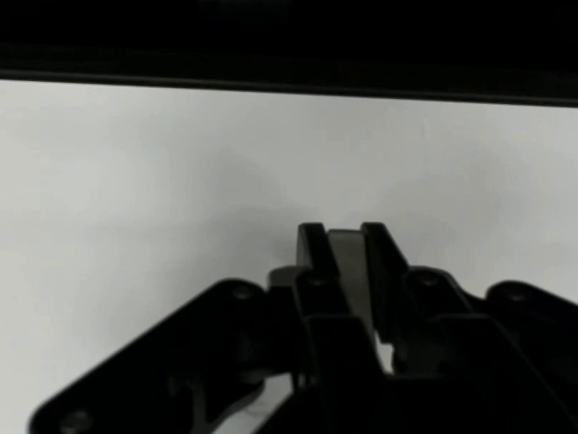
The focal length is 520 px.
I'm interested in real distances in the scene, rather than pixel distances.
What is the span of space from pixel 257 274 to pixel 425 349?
94 millimetres

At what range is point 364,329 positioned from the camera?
102 millimetres

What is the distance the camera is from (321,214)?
0.215 meters

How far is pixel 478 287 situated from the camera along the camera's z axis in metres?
0.207

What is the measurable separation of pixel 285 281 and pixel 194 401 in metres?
0.051

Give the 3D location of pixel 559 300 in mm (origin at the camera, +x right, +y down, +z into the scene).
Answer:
(61, 19, 125)

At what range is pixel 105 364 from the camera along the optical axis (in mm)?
95

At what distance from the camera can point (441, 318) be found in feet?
0.353

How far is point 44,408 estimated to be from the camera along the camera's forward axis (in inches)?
3.29

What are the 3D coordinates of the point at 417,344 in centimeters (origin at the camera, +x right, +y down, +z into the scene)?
(2.9, 2.9, 12.2)

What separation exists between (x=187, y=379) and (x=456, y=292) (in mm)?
67

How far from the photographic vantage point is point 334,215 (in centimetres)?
21.5

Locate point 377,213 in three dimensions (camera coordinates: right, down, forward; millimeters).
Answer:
(36, -1, 218)

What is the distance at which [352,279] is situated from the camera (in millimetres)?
158

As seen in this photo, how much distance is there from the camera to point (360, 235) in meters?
0.168
